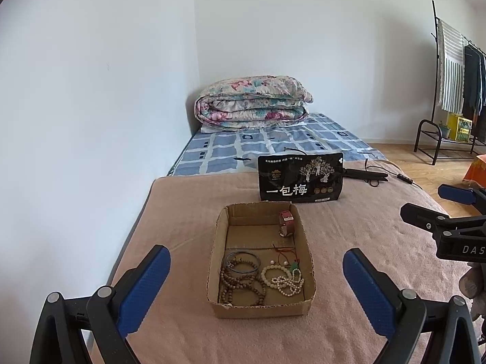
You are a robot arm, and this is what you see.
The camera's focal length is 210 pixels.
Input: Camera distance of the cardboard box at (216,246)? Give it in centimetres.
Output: Approx. 40.0 cm.
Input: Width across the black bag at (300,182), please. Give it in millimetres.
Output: Approx. 134 mm.
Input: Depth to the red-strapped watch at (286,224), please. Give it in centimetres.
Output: Approx. 43.8 cm.
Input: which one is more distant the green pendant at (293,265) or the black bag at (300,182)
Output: The black bag.
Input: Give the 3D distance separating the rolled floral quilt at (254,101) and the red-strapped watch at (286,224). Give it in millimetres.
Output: Approx. 994 mm.
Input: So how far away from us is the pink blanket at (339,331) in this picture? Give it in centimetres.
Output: Approx. 27.1 cm.
